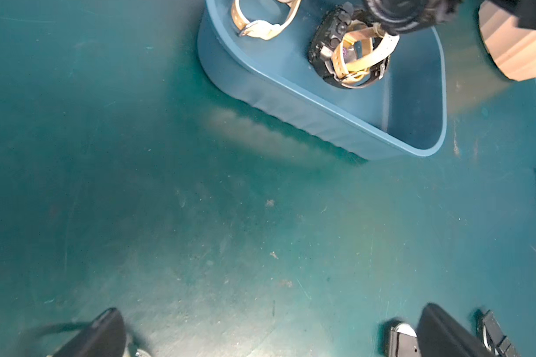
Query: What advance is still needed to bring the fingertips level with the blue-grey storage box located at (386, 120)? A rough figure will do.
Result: The blue-grey storage box located at (386, 120) is 0.24 metres ahead.
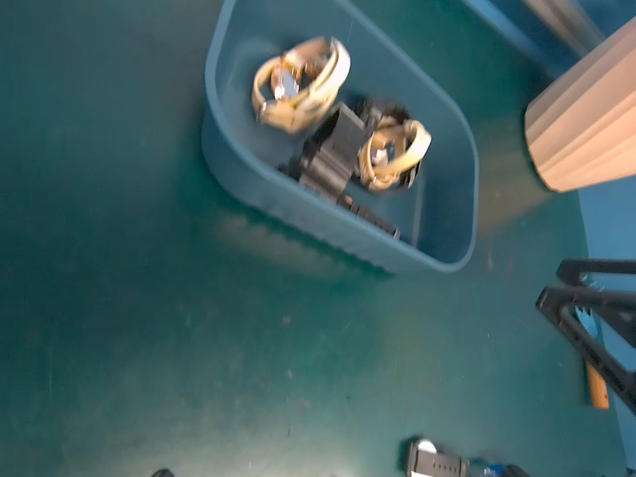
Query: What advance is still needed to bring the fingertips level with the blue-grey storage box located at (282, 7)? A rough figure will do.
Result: The blue-grey storage box located at (282, 7) is 0.25 metres ahead.
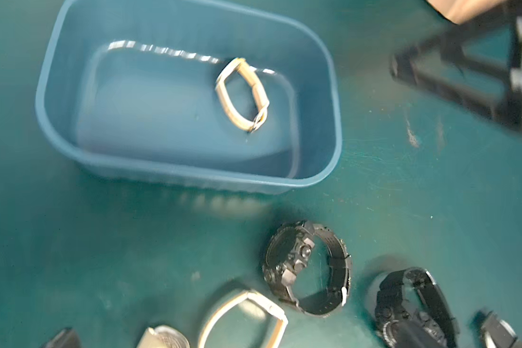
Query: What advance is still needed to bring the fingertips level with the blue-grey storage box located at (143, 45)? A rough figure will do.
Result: The blue-grey storage box located at (143, 45) is 0.27 metres ahead.
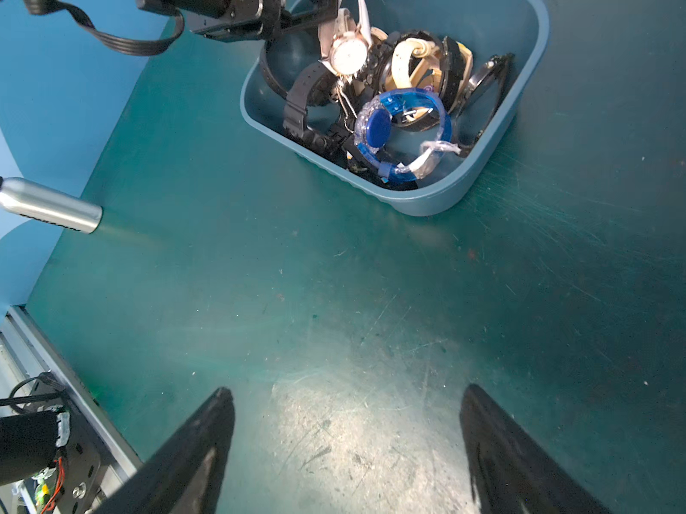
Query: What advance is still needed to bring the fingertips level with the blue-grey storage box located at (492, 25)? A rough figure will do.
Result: The blue-grey storage box located at (492, 25) is 0.21 metres ahead.
